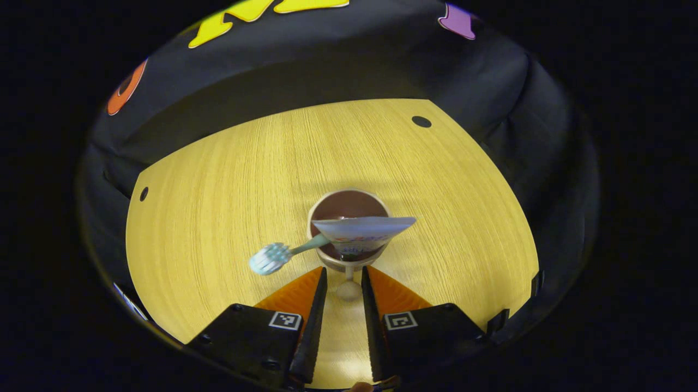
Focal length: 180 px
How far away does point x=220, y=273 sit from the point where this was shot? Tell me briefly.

Somewhere near 8.2 inches.

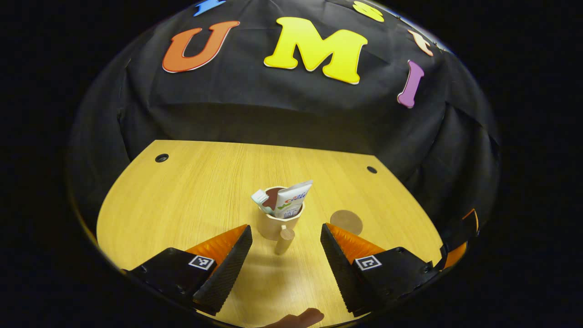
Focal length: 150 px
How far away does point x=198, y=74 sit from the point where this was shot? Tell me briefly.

Somewhere near 15.9 inches.

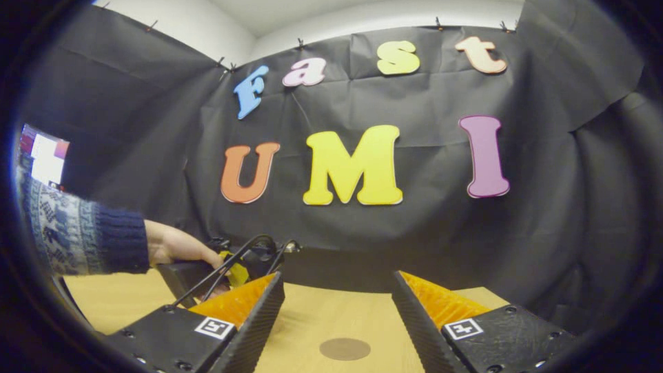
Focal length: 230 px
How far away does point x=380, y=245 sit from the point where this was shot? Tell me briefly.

Somewhere near 19.0 inches.

